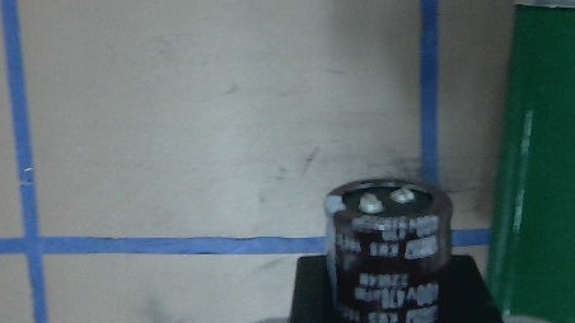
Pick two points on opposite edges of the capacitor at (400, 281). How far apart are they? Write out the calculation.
Actual size: about 2.8 cm
Edges: (330, 281), (445, 281)
Size in pixels = 445 - 330 = 115 px
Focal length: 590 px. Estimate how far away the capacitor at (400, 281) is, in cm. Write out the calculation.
Distance = focal length * actual size / size in pixels = 590 * 2.8 / 115 = 14.4 cm
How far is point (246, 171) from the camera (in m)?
0.350
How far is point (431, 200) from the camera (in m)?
0.149
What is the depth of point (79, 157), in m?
0.353
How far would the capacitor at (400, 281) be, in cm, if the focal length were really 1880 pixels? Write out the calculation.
Distance = focal length * actual size / size in pixels = 1880 * 2.8 / 115 = 45.8 cm
